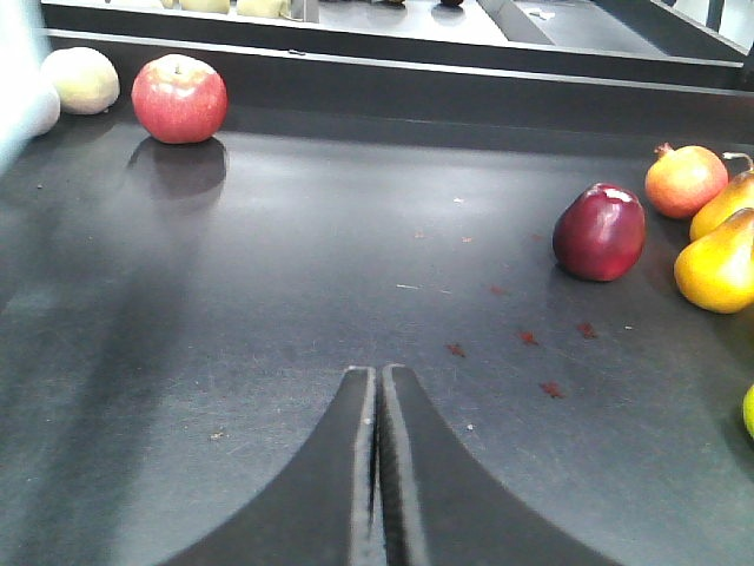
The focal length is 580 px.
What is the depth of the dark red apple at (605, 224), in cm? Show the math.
True size ≈ 8.6 cm
Opposite edges: (580, 276), (623, 188)
Size in pixels = sqrt((623 - 580)^2 + (276 - 188)^2) = 98 px
Distance from the camera = focal length * true size / size in pixels = 580 * 8.6 / 98 = 50.9 cm
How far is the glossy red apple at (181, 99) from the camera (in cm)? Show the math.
True size ≈ 10.1 cm
Opposite edges: (132, 99), (227, 99)
Size in pixels = 227 - 132 = 95 px
Distance from the camera = focal length * true size / size in pixels = 580 * 10.1 / 95 = 61.7 cm
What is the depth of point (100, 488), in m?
0.336
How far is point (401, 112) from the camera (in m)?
0.807
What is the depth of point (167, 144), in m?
0.679
